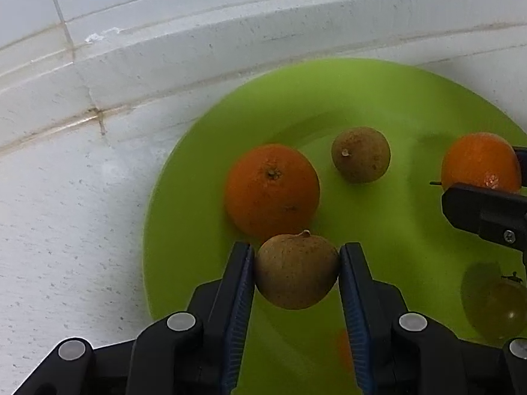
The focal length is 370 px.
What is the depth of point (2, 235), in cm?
15.5
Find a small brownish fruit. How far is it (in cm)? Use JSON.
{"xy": [295, 270], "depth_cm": 10.3}
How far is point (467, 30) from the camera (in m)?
0.29
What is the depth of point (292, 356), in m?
0.13
